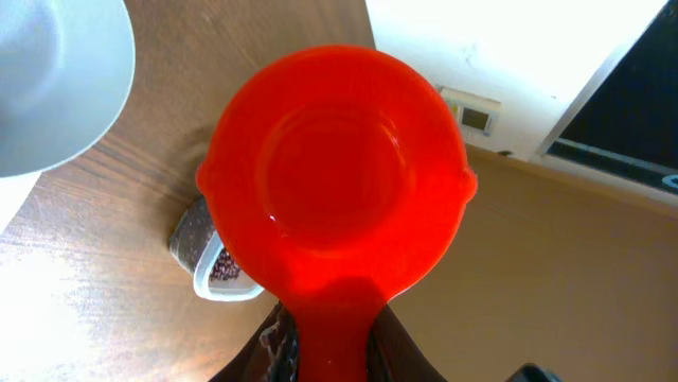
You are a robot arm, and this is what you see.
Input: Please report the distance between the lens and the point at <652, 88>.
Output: 53.5 cm
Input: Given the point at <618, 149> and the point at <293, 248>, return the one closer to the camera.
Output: The point at <293, 248>
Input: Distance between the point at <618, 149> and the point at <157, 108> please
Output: 85.7 cm
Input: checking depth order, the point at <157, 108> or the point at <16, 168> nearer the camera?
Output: The point at <16, 168>
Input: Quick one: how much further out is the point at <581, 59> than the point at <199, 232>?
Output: 13.0 cm
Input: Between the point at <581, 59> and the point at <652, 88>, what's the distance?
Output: 14.4 cm
